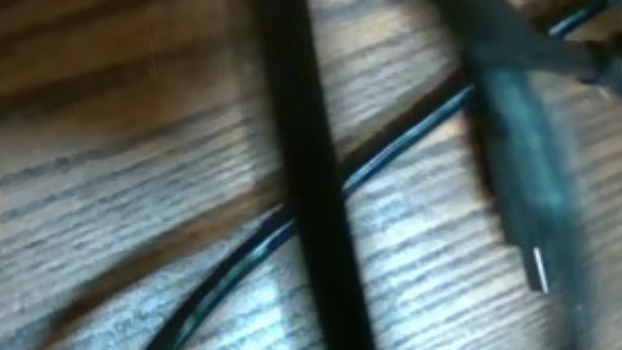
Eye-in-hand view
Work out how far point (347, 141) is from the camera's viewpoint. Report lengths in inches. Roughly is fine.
5 in
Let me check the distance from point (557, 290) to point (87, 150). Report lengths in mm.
96 mm
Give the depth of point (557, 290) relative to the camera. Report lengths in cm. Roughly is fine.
15 cm
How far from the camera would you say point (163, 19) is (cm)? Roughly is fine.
11 cm
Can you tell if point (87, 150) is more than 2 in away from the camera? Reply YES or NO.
YES
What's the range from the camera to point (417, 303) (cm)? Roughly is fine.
14 cm
